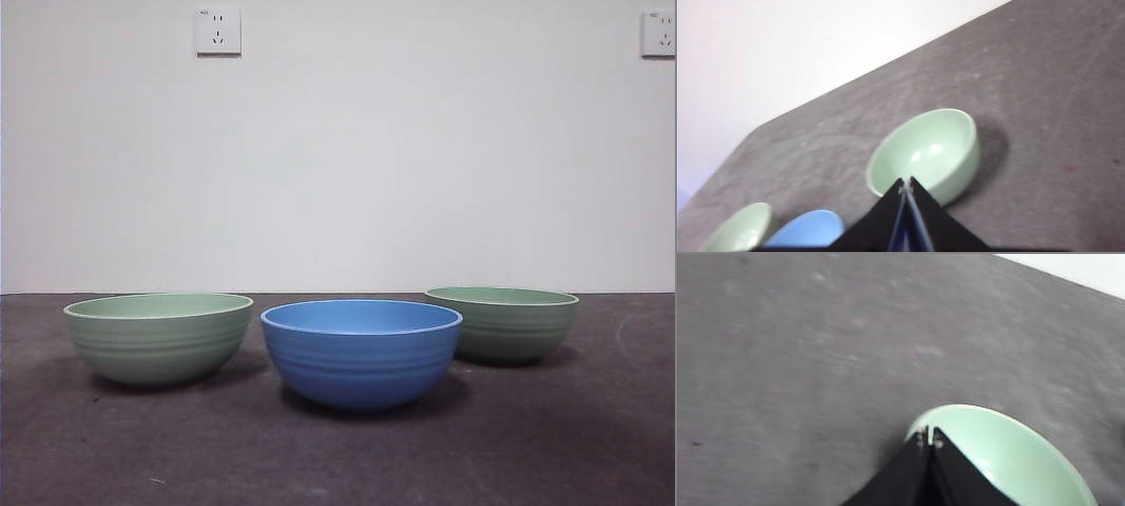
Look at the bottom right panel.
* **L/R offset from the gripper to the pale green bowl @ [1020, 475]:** 0.069 meters to the right
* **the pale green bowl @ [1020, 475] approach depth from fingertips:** 0.202 meters
